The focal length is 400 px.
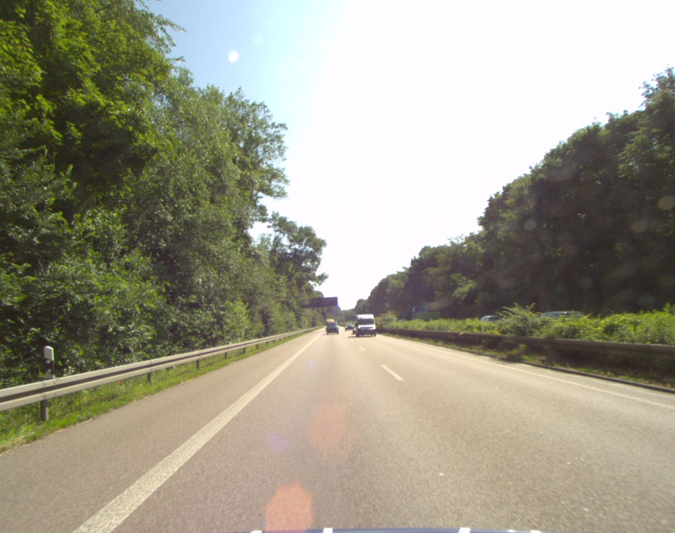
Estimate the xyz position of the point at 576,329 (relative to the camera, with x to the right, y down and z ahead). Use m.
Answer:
(7.16, 1.94, 12.16)

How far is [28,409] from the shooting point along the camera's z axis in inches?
234

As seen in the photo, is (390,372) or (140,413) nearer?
(140,413)

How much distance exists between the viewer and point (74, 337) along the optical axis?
938 cm

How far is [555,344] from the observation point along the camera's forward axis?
12.4 metres

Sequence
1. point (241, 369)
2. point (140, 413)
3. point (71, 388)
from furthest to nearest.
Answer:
point (241, 369)
point (140, 413)
point (71, 388)

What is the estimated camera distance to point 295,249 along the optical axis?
75.8 meters

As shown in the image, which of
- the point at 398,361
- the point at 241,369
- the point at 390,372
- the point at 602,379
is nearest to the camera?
the point at 602,379

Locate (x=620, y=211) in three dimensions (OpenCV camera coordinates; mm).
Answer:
(25584, -4701, 38582)

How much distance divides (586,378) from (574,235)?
35.5 meters

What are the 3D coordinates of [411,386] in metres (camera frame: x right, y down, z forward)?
(1.85, 3.05, 9.97)

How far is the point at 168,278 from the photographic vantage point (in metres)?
15.9

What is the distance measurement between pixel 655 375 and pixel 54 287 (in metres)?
13.4

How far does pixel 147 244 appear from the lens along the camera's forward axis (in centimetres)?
1587

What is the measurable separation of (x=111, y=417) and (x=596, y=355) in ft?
38.3

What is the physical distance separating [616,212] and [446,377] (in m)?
36.9

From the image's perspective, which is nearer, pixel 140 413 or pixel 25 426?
pixel 25 426

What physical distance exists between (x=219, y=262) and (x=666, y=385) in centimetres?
1934

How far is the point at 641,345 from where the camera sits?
30.9 feet

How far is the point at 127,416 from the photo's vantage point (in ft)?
24.3

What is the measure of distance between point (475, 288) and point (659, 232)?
34214 mm

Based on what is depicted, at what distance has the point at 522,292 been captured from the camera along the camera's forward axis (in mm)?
49197

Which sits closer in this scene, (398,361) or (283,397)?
(283,397)
